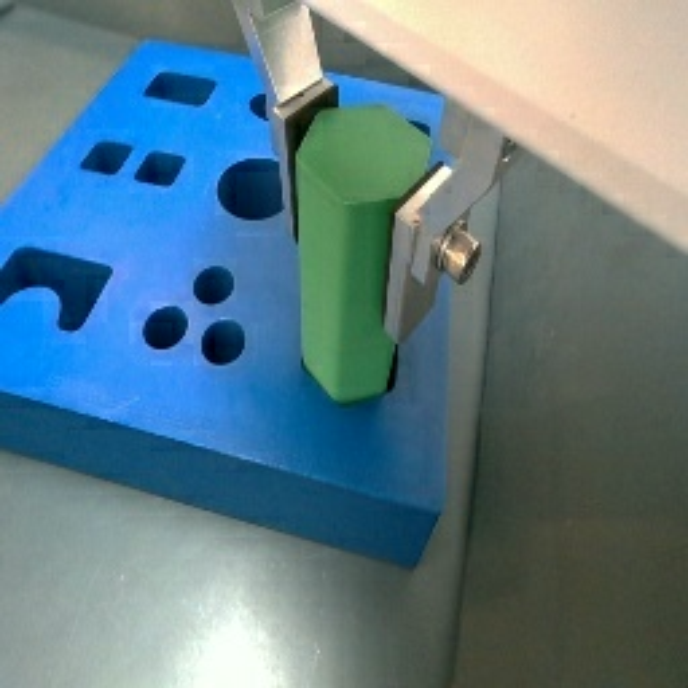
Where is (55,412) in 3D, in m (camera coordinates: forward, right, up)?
(0.169, -0.114, -0.021)

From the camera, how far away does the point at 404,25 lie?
0.250ft

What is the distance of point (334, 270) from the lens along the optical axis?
131mm

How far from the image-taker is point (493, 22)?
0.216 ft

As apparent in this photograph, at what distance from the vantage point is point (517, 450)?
0.655 feet

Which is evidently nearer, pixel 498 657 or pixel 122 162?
pixel 498 657

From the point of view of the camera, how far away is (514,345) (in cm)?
23.5

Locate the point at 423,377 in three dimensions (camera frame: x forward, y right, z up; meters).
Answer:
(0.181, 0.037, -0.011)

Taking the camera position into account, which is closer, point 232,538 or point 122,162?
point 232,538

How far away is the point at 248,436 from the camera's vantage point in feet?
0.53

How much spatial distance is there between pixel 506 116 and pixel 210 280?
0.537ft

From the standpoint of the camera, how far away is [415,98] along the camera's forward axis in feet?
0.94

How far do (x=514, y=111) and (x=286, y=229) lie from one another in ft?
0.53

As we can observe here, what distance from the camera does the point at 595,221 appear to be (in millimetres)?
233

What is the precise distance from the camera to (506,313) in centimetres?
25.2

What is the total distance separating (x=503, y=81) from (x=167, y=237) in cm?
18.3

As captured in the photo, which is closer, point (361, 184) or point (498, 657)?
point (361, 184)

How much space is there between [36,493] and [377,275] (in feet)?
0.60

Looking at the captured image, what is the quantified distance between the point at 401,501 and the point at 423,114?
0.20 m

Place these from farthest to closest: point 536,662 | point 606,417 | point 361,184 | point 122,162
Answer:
point 122,162
point 606,417
point 536,662
point 361,184

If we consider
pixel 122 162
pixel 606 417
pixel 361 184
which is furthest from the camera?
pixel 122 162

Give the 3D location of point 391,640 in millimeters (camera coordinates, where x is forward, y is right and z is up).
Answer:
(176, 23, -94)

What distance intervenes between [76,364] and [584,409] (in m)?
0.22
